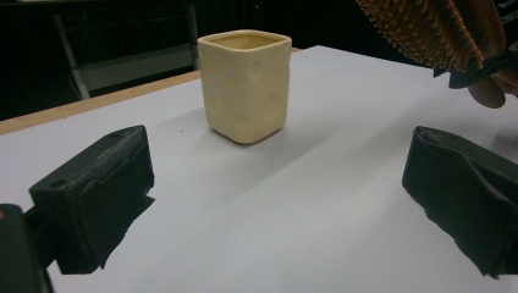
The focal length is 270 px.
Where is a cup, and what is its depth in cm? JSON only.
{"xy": [243, 55], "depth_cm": 24.6}
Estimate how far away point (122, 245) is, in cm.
19.8
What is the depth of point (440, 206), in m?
0.076
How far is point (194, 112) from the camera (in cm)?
38.5
